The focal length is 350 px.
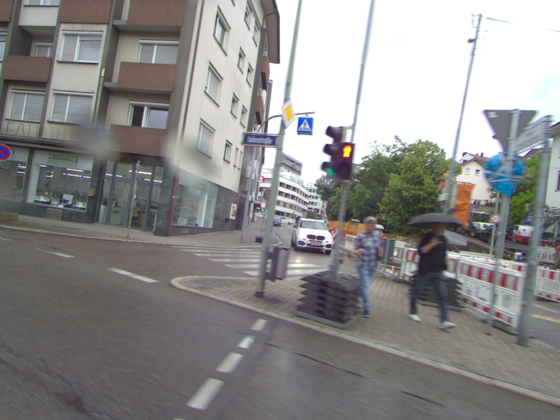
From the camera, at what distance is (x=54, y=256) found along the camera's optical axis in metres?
7.95

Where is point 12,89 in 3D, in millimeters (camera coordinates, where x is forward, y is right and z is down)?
(17681, -13925, -6042)

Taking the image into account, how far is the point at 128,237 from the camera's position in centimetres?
1337

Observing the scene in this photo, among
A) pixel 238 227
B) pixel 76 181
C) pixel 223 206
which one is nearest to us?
pixel 223 206

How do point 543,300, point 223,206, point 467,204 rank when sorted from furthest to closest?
1. point 223,206
2. point 543,300
3. point 467,204

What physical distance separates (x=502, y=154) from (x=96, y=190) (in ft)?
54.4

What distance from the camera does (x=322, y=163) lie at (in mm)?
5637

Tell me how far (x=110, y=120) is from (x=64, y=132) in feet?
7.32

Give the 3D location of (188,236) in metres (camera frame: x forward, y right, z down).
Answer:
(17.68, -4.76, 1.30)

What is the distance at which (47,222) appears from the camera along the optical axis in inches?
595

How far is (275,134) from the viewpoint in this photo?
21.6 feet

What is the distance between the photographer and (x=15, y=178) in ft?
81.2

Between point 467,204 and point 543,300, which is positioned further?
point 543,300

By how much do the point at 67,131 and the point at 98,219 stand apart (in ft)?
14.2

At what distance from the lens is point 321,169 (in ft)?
18.6

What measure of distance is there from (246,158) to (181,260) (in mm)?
16466

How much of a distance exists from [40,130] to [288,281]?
51.5 ft

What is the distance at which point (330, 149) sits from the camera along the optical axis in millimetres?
5638

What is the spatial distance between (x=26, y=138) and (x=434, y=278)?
19.1m

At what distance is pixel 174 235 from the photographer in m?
16.8

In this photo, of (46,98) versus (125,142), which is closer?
(125,142)

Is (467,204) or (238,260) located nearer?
(467,204)

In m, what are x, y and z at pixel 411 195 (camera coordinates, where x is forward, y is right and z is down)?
(31.53, 11.85, -1.25)
